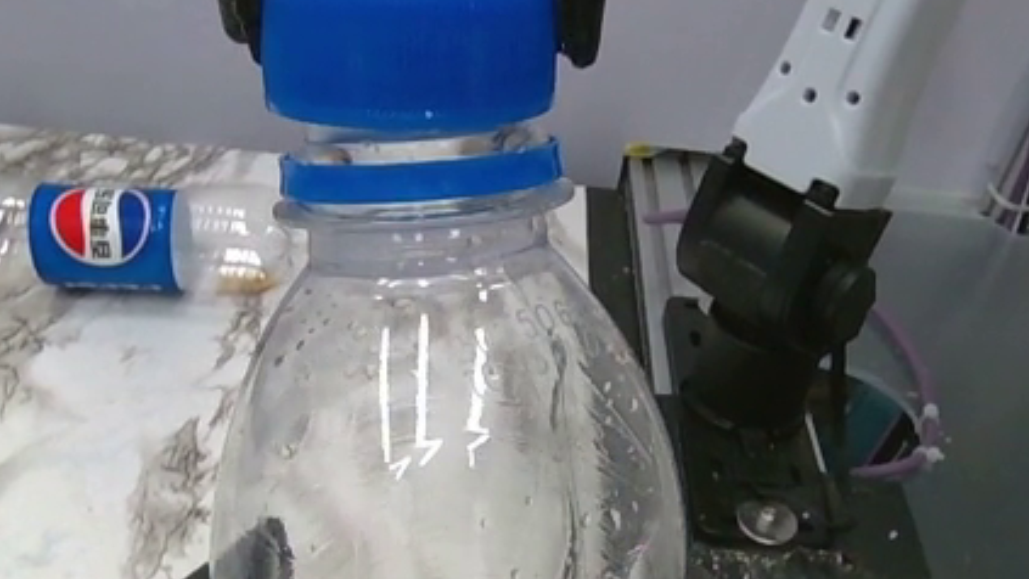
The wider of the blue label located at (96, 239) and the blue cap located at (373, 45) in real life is the blue label.
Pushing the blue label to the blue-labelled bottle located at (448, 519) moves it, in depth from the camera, closer
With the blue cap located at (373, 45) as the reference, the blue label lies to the left in the picture.
